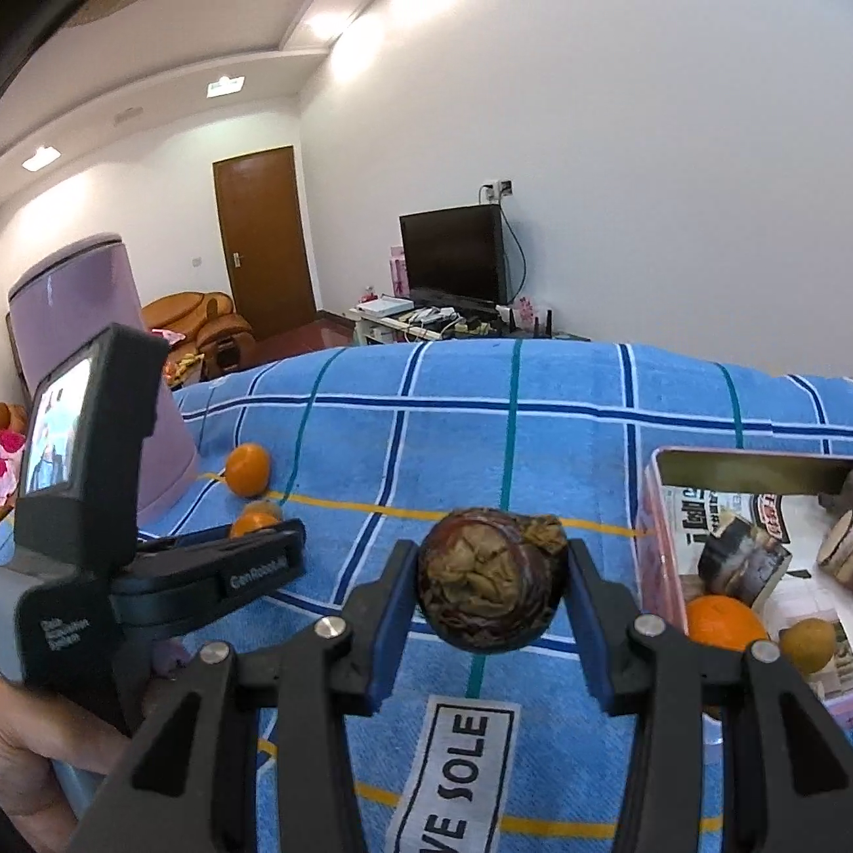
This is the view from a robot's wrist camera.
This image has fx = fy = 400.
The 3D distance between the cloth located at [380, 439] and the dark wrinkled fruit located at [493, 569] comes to 7.6 inches.
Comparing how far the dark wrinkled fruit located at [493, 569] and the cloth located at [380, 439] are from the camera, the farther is the cloth.
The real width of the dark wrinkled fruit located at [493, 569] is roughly 1.6 inches.
